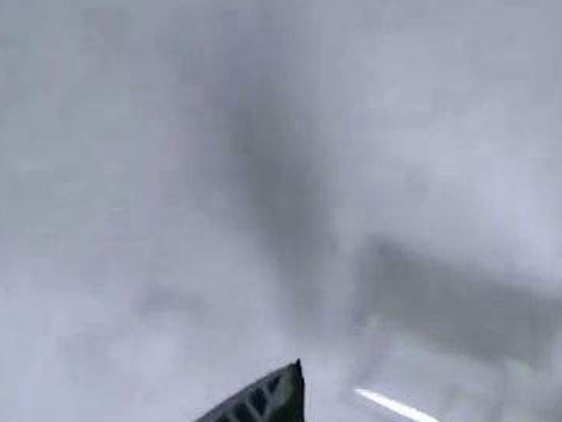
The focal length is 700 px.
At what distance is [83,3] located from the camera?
0.390ft

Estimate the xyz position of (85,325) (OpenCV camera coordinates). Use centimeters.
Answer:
(-3.9, 2.3, 14.5)

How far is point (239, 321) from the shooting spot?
0.140m

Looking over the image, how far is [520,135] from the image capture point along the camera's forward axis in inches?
4.64

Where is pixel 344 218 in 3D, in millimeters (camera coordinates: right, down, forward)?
(12, 1, 128)

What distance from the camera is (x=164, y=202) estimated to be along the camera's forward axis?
132 millimetres

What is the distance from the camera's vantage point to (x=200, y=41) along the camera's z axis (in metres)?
0.119

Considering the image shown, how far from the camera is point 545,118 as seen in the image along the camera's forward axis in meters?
0.116

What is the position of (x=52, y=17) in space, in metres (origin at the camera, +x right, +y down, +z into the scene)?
(-0.037, -0.031, 0.120)

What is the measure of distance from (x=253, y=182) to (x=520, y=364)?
0.064 meters

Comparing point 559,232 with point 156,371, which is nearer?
point 559,232

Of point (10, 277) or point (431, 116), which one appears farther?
point (10, 277)

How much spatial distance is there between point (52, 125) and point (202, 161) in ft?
0.086

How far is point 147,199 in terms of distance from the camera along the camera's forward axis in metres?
0.132

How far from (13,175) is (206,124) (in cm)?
3.7

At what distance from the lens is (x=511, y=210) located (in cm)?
12.3

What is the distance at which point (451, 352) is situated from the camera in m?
0.136

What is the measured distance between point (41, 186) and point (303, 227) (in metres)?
0.048

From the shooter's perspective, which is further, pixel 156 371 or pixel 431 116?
pixel 156 371

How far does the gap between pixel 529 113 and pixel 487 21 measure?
0.017m

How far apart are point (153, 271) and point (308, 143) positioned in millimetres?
40
